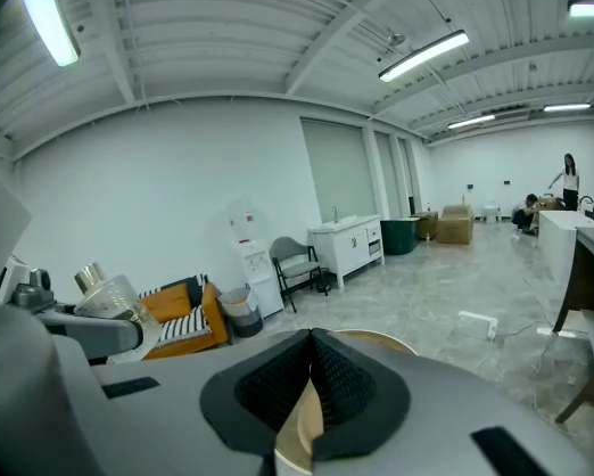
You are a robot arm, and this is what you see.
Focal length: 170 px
Is the table at pixel (385, 339) more remote from the camera than the surface at (385, 323)? Return JSON. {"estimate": false}
Give me the depth of the surface at (333, 169). (Unit: m) Return JSON. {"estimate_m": 2.80}
From this vantage point, how far off is the surface at (194, 119)? (Unit: m) Return JSON. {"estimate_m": 1.64}
between the surface at (165, 326) and the surface at (403, 99) which is further from camera
Return JSON. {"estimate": "surface at (403, 99)"}
Find the distance between the surface at (174, 310) and the camera. (Unit: m) Return JSON. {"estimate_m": 1.37}
please estimate depth for the surface at (336, 246)
(Unit: m) Return JSON. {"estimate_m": 2.03}
